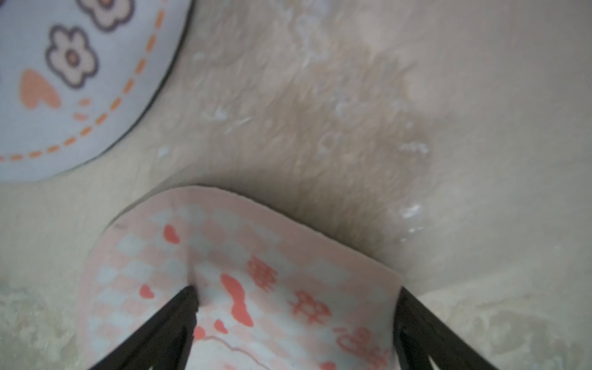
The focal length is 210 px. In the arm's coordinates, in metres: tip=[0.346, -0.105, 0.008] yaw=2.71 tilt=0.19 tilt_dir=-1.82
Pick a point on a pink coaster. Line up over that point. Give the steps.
Pink coaster: at (299, 299)
Spot straight below the gripper: (293, 302)
Gap right in the picture ≈ 0.003 m
Gap up in the picture ≈ 0.011 m
Picture right, in the arm's axes = (cos(yaw), sin(yaw)) = (cos(2.71), sin(2.71)) = (-0.908, 0.418)
Picture up, in the arm's axes = (-sin(yaw), cos(yaw)) = (-0.418, -0.908)
Move = gap right × picture right + gap up × picture up = 0.003 × (-0.908, 0.418) + 0.011 × (-0.418, -0.908) = (-0.007, -0.009) m
Goal = tip + move = (0.346, -0.105) + (-0.007, -0.009) = (0.339, -0.114) m
Length of the move = √((-0.007)² + (-0.009)²) = 0.011 m
Already lined up (within 0.02 m)? 0.011 < 0.02, so yes
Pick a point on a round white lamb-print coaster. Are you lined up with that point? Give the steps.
Round white lamb-print coaster: at (87, 54)
Spot straight below the gripper: (293, 302)
Gap right in the picture ≈ -0.067 m
Gap up in the picture ≈ 0.095 m
Picture right, in the arm's axes = (cos(yaw), sin(yaw)) = (cos(2.71), sin(2.71)) = (-0.908, 0.418)
Picture up, in the arm's axes = (-sin(yaw), cos(yaw)) = (-0.418, -0.908)
Move = gap right × picture right + gap up × picture up = -0.067 × (-0.908, 0.418) + 0.095 × (-0.418, -0.908) = (0.021, -0.114) m
Goal = tip + move = (0.346, -0.105) + (0.021, -0.114) = (0.367, -0.219) m
Length of the move = √(0.021² + (-0.114)²) = 0.116 m
Lined up (within 0.02 m)? 0.116 ≥ 0.02, so no
